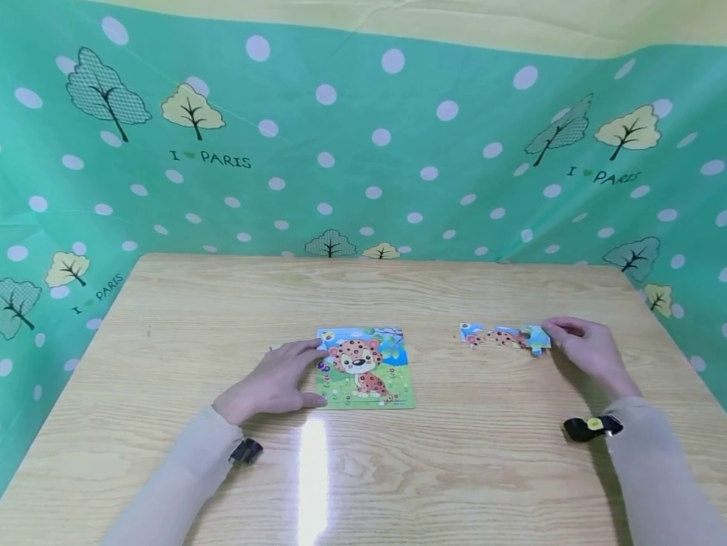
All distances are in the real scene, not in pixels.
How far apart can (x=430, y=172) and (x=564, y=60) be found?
20.2cm

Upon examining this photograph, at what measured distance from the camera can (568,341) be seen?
1.850 feet

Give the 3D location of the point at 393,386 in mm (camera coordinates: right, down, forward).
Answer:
(45, 192, 546)

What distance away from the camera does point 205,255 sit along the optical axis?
2.326 feet

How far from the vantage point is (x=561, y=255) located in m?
0.753

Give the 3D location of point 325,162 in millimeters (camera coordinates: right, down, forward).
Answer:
(-57, -183, 527)

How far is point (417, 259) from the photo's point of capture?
74.6 cm

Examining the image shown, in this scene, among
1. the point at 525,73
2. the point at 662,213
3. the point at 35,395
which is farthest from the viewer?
the point at 662,213

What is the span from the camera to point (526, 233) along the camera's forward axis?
0.693m

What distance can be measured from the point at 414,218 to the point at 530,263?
30.4 centimetres

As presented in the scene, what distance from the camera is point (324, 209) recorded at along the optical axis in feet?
1.976

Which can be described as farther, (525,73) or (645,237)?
(645,237)

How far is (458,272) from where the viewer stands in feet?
2.426

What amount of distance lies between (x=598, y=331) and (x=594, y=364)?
0.195 ft

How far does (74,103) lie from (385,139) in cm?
41.8

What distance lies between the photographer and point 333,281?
2.259 feet

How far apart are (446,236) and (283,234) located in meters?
0.307

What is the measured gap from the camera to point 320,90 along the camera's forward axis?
1.456 ft

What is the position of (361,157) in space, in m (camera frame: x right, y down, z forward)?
(-0.003, -0.188, 0.521)

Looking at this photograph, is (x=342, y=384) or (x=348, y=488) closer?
(x=348, y=488)

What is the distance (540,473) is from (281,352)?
15.50 inches

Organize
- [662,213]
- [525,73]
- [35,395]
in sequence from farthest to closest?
[662,213], [35,395], [525,73]

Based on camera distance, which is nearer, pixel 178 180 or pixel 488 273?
pixel 178 180
